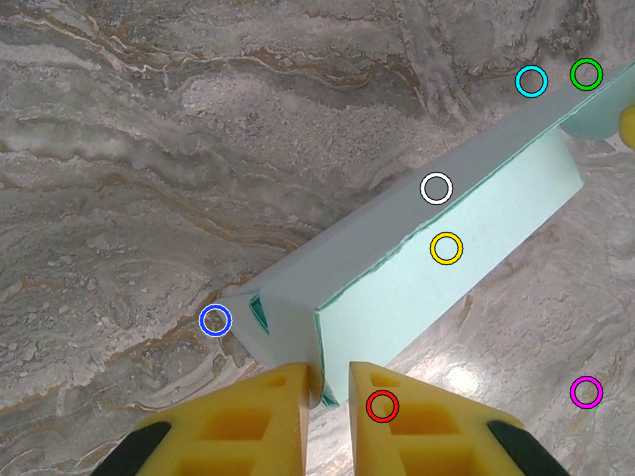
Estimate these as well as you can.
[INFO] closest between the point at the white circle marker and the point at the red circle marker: The point at the red circle marker
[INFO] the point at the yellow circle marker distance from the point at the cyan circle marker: 27.1 centimetres
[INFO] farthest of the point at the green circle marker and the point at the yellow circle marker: The point at the green circle marker
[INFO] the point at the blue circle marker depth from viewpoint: 20.6 centimetres
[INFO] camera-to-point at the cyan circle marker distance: 32.5 centimetres
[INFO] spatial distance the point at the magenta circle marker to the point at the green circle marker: 27.7 centimetres
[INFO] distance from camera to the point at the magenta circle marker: 27.8 centimetres
